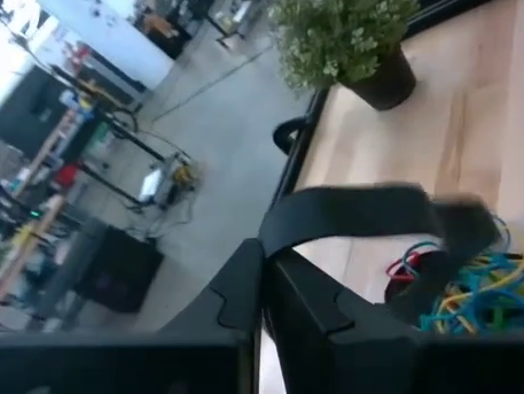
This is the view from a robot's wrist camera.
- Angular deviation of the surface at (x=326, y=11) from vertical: 34°
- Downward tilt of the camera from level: 33°
